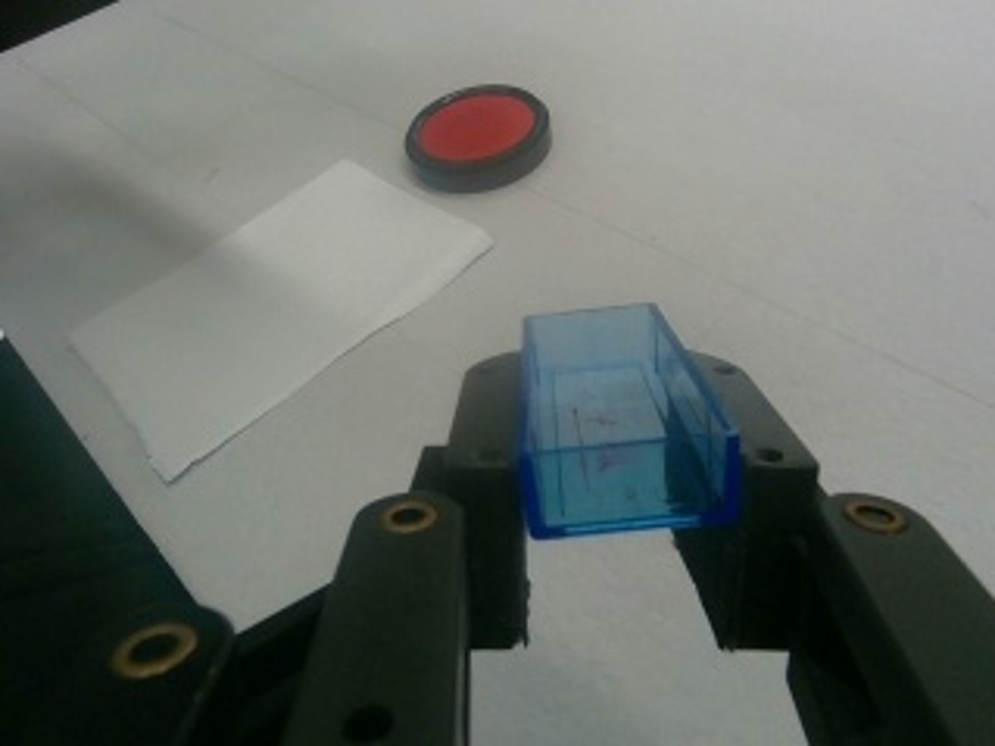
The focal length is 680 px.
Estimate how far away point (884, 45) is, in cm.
33.1
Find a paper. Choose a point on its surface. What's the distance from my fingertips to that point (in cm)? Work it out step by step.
Where the fingertips would meet: at (591, 409), depth: about 11.2 cm
Paper: at (201, 351), depth: about 26.8 cm
Ahead = object depth - fingertip depth = 26.8 - 11.2 = 15.6 cm
Right of the fingertips: about -14.2 cm
Down from the fingertips: about -1.4 cm
Straight-line distance = sqrt(ahead^2 + right^2 + down^2) = sqrt(15.6^2 + (-14.2)^2 + (-1.4)^2) = 21.1 cm
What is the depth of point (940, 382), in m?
0.212
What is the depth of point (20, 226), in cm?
34.3
